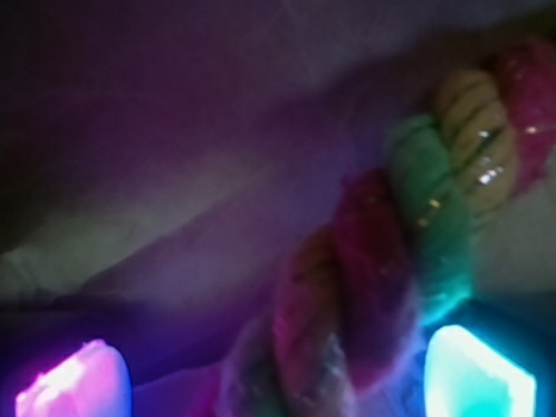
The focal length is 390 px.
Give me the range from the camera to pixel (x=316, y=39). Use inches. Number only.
3.1
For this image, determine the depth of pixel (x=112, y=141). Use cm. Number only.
7.9
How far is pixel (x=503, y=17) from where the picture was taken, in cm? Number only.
8.0
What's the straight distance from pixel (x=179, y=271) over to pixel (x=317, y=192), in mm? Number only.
34
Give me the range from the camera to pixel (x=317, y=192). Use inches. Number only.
3.3
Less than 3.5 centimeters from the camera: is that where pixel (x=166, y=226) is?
no
